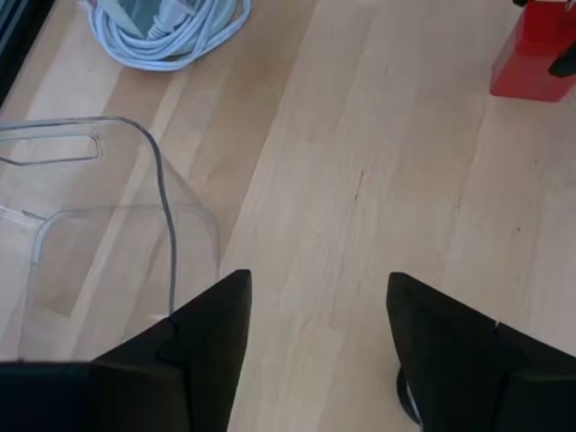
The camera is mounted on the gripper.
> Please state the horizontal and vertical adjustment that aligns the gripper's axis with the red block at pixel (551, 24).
right: 13.8cm, up: 8.4cm
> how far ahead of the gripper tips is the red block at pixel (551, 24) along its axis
about 14.0cm
